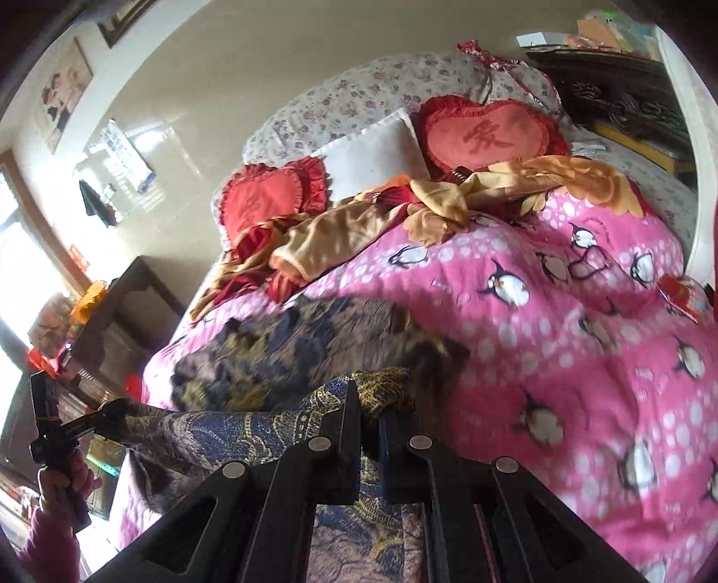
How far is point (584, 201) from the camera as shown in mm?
272

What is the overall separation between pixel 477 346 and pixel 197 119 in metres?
1.390

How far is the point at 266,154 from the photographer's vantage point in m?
0.776

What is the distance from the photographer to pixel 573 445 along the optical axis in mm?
150

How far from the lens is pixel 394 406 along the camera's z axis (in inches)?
4.07

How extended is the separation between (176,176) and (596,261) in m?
1.609

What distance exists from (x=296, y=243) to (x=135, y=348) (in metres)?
2.432

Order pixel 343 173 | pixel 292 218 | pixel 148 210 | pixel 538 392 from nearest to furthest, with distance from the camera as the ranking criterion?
pixel 538 392 < pixel 292 218 < pixel 343 173 < pixel 148 210

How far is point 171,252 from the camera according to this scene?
137.3 centimetres

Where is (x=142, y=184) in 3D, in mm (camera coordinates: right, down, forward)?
(-1212, -737, 1035)

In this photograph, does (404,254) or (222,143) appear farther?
(222,143)

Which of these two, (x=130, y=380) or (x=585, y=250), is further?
(x=130, y=380)

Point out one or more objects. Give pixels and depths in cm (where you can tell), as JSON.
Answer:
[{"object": "quilt", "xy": [561, 337], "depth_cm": 19.8}, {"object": "dark wooden table", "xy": [116, 311]}, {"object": "garment", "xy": [314, 341], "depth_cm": 28.4}]

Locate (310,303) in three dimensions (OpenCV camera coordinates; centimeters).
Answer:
(-5.9, -1.6, 31.6)

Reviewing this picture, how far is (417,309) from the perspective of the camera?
27.2cm

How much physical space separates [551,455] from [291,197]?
0.766 metres

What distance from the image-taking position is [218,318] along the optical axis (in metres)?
0.442

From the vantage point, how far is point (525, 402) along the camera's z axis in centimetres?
19.8
